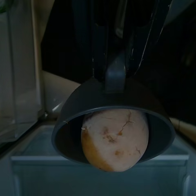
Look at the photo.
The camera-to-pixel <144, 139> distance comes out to 0.112 m.
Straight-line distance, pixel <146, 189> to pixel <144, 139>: 0.366 m.
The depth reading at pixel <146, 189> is 0.404 m.
